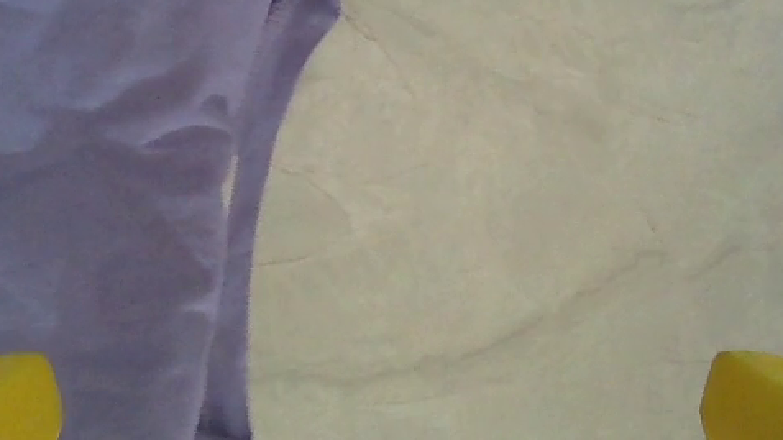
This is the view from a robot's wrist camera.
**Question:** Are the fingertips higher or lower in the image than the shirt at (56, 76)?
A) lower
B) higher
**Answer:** A) lower

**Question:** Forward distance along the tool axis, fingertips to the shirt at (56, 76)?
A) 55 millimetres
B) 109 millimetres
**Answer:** B) 109 millimetres

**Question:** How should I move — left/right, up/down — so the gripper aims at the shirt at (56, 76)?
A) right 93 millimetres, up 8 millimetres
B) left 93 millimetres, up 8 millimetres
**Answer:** B) left 93 millimetres, up 8 millimetres

